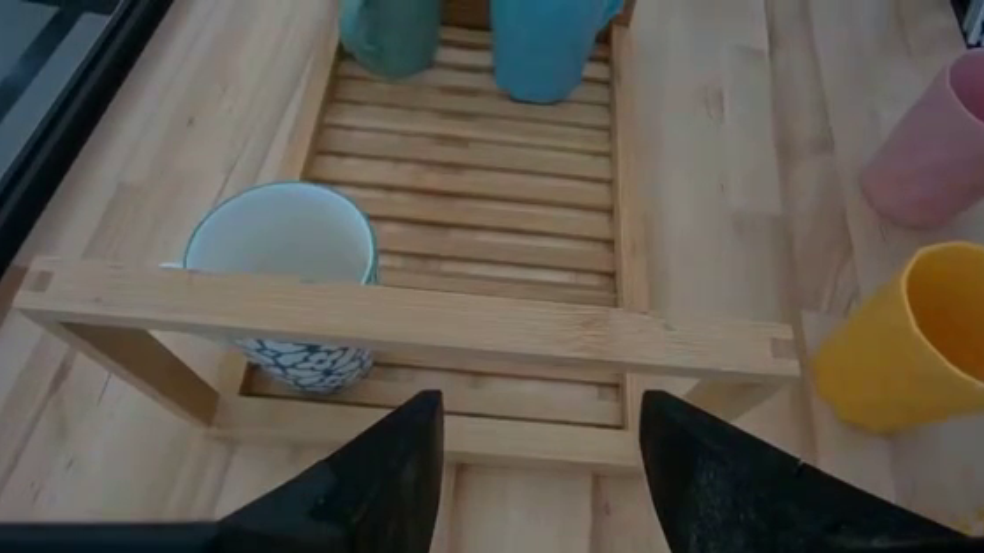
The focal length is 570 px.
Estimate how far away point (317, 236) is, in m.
0.270
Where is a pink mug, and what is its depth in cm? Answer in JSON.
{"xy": [972, 141], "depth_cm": 36.0}
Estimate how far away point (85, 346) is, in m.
0.199
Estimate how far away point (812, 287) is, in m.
0.405
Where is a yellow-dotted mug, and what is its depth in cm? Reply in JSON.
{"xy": [963, 337], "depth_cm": 33.6}
